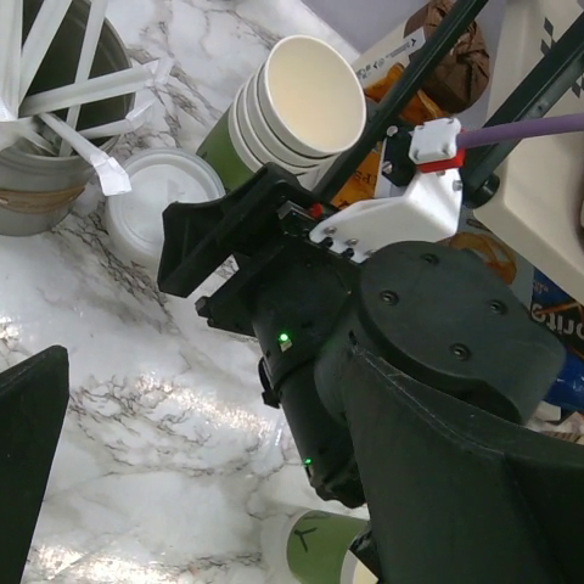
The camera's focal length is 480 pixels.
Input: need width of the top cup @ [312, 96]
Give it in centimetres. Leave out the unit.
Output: 8.4
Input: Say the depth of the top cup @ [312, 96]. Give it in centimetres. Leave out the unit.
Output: 33.6
